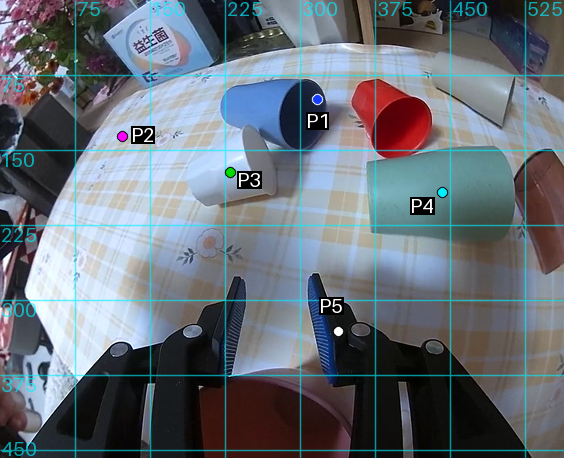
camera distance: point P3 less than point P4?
No
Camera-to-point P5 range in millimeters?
Judging by eye, point P5 is 77 mm from the camera.
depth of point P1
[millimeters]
Measured from the camera, point P1 is 217 mm away.
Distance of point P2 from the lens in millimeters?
Point P2 appears at a camera distance of 396 mm.
